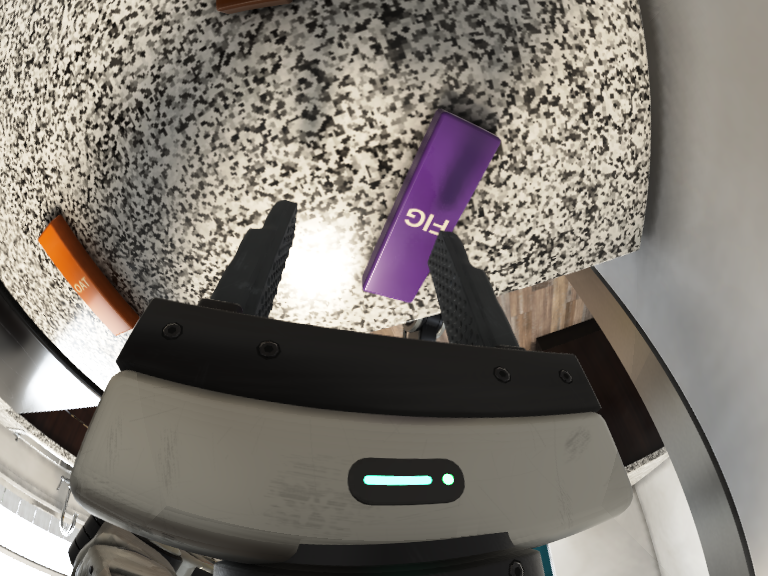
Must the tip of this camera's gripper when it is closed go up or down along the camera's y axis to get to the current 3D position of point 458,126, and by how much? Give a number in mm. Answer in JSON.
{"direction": "up", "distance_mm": 54}

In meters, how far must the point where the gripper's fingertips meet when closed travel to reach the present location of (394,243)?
0.04

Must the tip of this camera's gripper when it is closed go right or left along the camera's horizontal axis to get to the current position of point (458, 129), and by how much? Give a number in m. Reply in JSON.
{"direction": "right", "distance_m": 0.045}

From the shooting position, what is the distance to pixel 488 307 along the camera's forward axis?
0.356 ft

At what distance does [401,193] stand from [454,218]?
0.108ft

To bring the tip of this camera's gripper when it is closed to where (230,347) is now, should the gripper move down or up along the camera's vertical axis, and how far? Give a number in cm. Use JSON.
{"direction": "down", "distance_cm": 3.7}

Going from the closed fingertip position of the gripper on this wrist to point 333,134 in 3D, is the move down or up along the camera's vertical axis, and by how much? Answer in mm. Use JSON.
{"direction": "up", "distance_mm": 56}

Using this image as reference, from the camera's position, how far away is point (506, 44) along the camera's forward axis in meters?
0.13

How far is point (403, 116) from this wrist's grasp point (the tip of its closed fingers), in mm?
67

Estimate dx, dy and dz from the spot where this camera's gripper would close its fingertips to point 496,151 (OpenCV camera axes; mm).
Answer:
(73, -53, 16)

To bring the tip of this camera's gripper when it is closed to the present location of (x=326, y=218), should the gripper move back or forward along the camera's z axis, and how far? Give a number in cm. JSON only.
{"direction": "forward", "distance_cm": 3.9}

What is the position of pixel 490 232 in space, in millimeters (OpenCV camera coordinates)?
(70, -36, 201)

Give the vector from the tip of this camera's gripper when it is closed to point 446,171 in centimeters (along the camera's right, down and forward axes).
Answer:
(4.1, -3.5, 0.8)

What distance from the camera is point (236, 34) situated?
0.381 ft

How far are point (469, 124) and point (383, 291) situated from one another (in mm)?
114

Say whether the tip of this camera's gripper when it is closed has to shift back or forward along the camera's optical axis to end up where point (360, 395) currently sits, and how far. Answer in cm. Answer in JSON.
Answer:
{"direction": "back", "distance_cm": 9.5}

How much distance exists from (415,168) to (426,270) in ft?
0.21

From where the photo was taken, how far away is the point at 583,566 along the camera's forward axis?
1.16m

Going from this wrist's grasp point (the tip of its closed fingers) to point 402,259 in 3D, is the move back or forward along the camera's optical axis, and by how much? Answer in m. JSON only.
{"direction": "forward", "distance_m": 0.042}

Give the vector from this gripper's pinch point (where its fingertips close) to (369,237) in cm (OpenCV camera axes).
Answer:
(-0.1, -0.6, 4.9)
